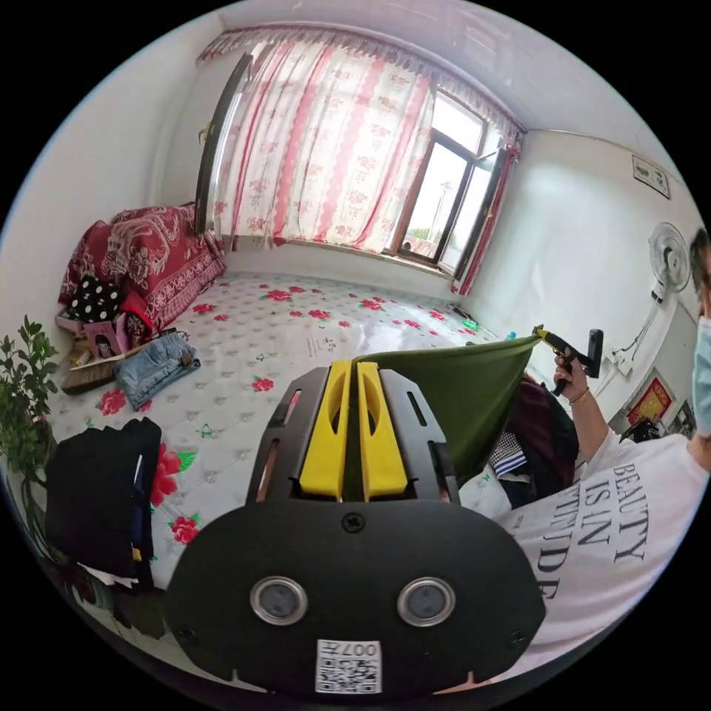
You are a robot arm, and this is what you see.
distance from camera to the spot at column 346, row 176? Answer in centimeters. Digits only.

137.1

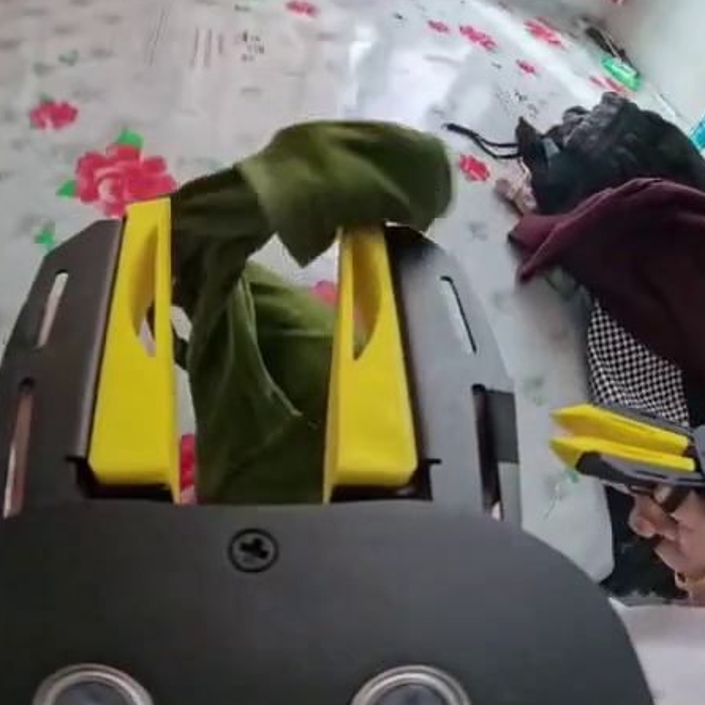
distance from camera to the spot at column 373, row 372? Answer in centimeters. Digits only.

8.3

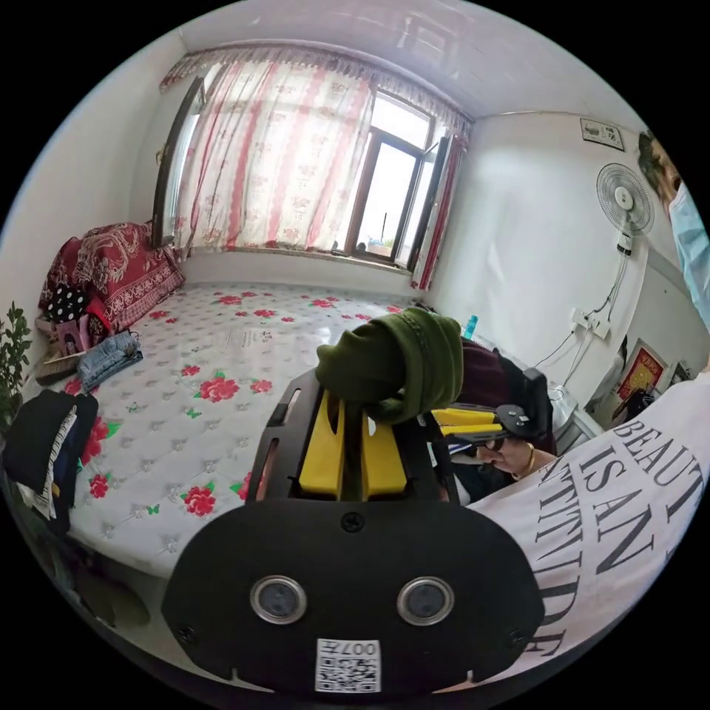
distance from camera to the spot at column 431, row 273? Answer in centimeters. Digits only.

235.1

